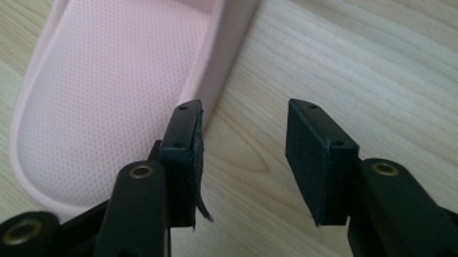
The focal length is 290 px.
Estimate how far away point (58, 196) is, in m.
0.120
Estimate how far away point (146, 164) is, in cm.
7.3
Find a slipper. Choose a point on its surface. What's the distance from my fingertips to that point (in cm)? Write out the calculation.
Where the fingertips would meet: pixel (243, 124), depth ≈ 11.2 cm
Slipper: pixel (155, 1), depth ≈ 13.4 cm
Ahead = object depth - fingertip depth = 13.4 - 11.2 = 2.2 cm
Right of the fingertips ≈ -4.0 cm
Down from the fingertips ≈ -5.6 cm
Straight-line distance = √(ahead² + right² + down²) = √(2.2² + (-4.0)² + (-5.6)²) = 7.2 cm
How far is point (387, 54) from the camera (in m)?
0.148
